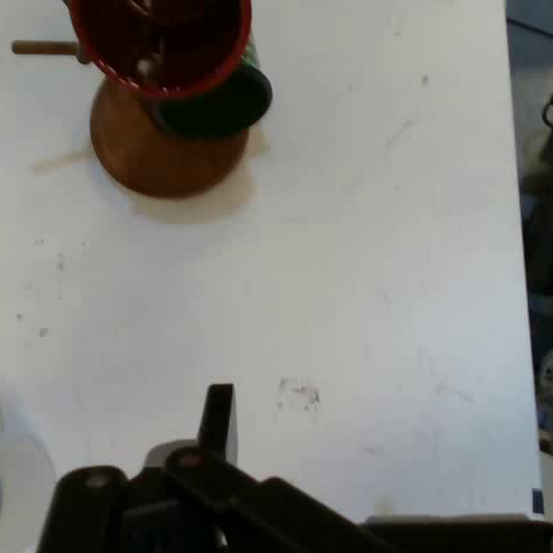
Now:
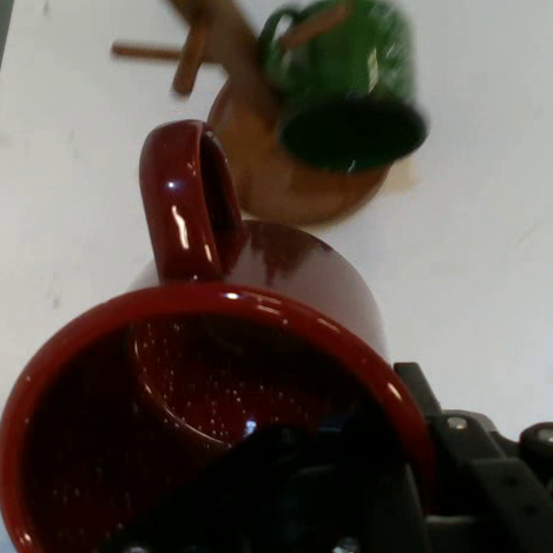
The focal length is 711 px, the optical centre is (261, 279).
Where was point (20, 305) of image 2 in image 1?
out of view
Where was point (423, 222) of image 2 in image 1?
[279, 179]
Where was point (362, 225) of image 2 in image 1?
[231, 188]
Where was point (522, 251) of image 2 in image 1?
[356, 193]
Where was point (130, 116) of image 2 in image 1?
[18, 117]
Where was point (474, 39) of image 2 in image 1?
[301, 34]
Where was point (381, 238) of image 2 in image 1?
[247, 196]
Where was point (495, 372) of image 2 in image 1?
[346, 287]
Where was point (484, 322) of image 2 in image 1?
[333, 251]
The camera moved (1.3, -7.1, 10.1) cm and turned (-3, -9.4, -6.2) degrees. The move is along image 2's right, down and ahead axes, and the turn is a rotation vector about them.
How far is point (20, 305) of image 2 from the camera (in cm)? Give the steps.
Same point in image 1: out of view, so can't triangulate
Estimated depth ~ 59.0 cm
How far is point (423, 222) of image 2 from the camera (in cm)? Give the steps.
Same point in image 1: (279, 179)
Lens distortion: small
Corrected for the turn = (279, 179) rotated by (3, 9.4, 6.2) degrees = (411, 147)
Parallax in y = 147 - 222 = -75 px
Pixels from centre = 147 - 279 = -132 px
Depth = (focal length * move down - pixels from centre * move ahead) / parallax = (711 * (-7.1) - (-132) * 10.1) / (-75) = (-5048.1 - (-1333.2)) / (-75) = -3714.9 / (-75) = 49.5 cm
